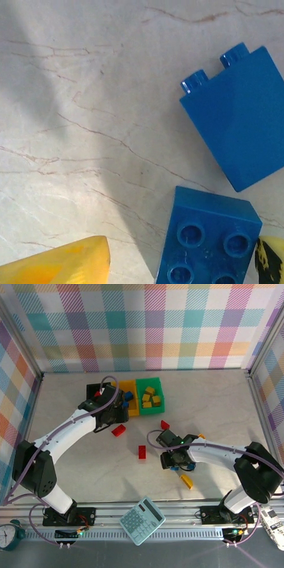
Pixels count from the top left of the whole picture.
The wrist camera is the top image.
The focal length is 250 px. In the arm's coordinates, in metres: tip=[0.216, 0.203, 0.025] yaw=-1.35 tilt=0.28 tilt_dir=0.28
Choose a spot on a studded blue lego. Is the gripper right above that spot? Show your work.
Studded blue lego: pixel (206, 256)
Spot straight below the gripper: (182, 249)
Error right in the picture ≈ 0.009 m
Error up in the picture ≈ -0.001 m
Picture right, in the arm's axes = (cos(yaw), sin(yaw)) = (cos(-1.35), sin(-1.35)) = (0.219, -0.976)
Picture up, in the arm's axes = (-sin(yaw), cos(yaw)) = (0.976, 0.219)
Move = error right × picture right + error up × picture up = 0.009 × (0.219, -0.976) + (-0.001) × (0.976, 0.219) = (0.001, -0.009) m
New position = tip + move = (0.216, 0.203) + (0.001, -0.009) = (0.217, 0.194) m
Distance to move = √(0.001² + (-0.009)²) = 0.009 m
Lined up (within 0.02 m)? 0.009 < 0.02, so yes
